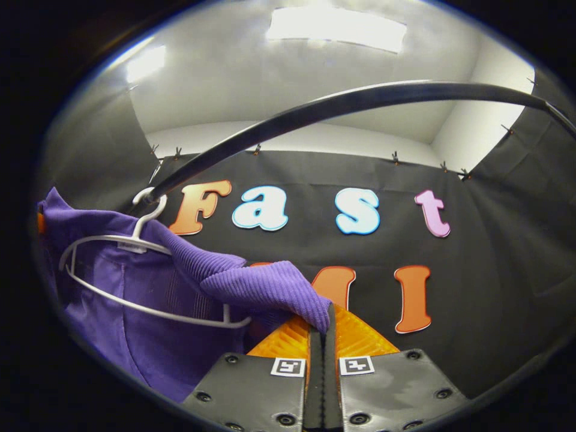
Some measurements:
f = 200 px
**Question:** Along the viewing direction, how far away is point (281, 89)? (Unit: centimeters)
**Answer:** 138.6 centimeters.

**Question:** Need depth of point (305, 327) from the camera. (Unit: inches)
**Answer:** 3.9 inches.

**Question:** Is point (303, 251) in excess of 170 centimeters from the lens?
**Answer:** No.

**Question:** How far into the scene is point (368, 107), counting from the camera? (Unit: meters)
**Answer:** 0.090 meters.

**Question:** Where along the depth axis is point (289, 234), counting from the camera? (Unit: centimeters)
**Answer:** 73.6 centimeters.

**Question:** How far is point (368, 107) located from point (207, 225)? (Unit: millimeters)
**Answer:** 820 millimeters.

